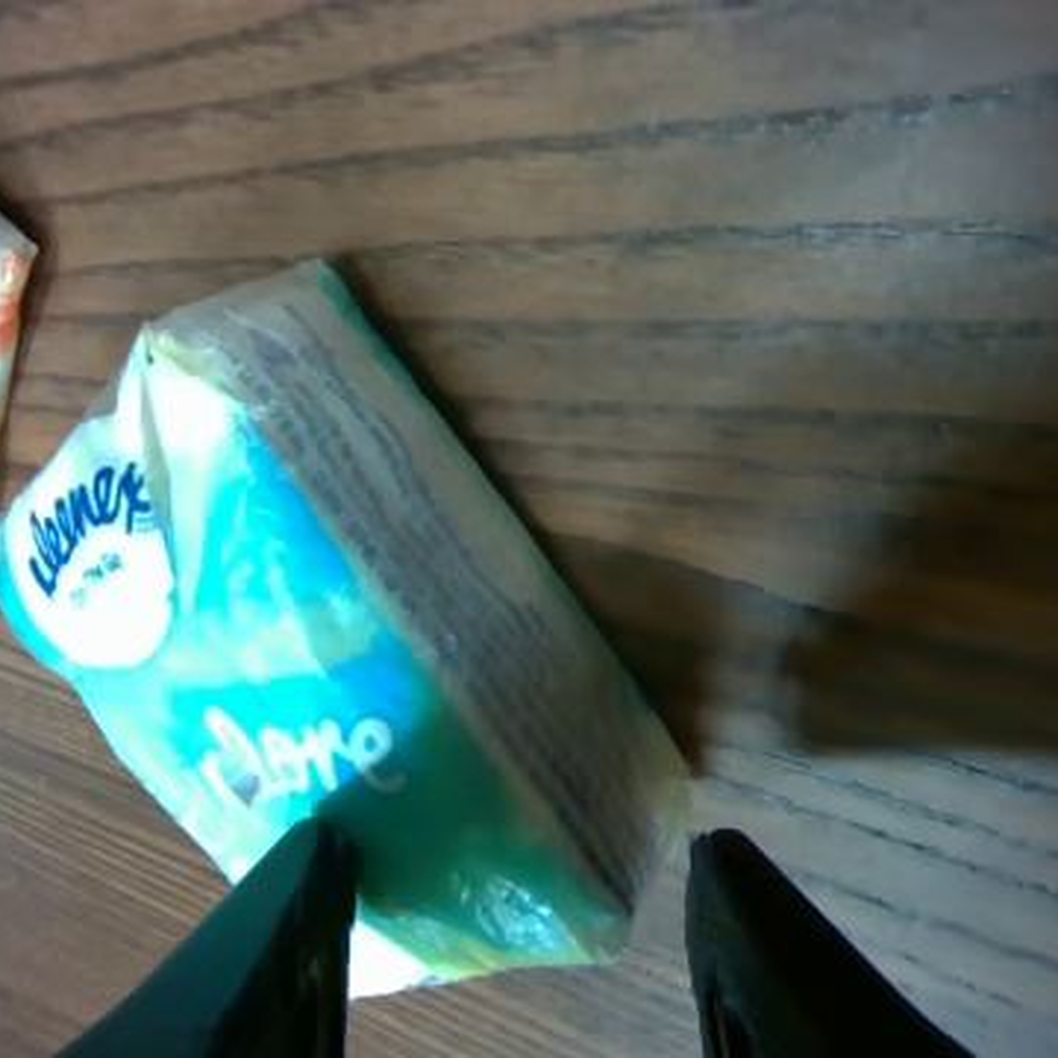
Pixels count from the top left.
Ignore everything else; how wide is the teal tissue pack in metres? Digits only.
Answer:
0.05
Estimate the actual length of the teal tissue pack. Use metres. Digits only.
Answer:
0.07
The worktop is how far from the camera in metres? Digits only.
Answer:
0.08
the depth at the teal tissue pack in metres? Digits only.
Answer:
0.08
